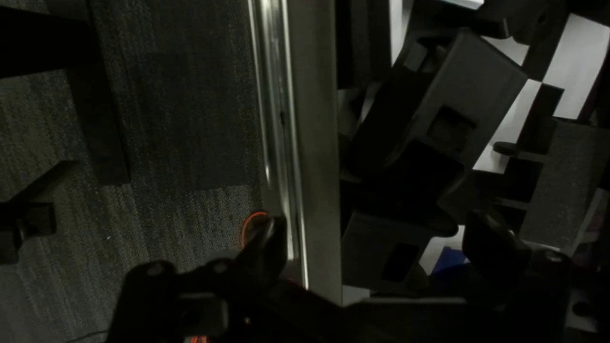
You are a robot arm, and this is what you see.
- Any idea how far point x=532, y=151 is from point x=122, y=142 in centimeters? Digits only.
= 84.7
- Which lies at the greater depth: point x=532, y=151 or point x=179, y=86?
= point x=179, y=86
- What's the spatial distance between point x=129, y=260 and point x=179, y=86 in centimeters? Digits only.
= 48.9
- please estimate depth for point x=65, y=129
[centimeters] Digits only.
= 79.2
